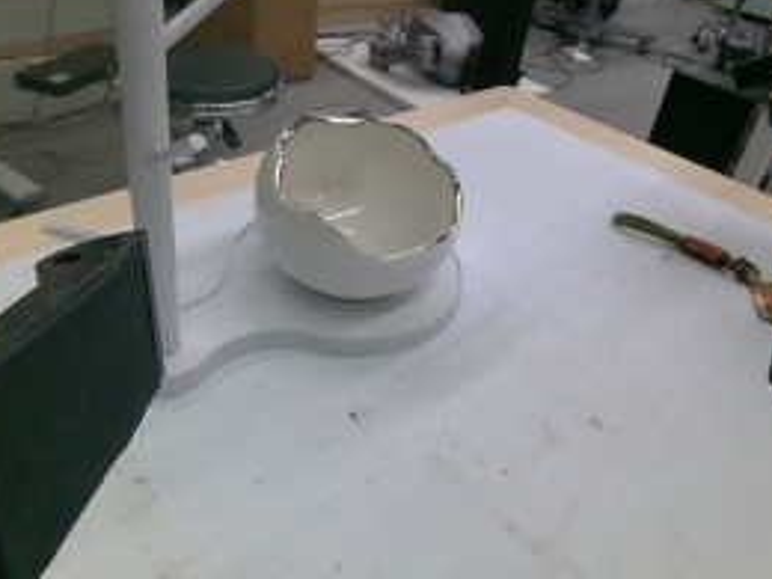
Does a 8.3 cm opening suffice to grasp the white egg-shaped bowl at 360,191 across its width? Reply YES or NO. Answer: NO
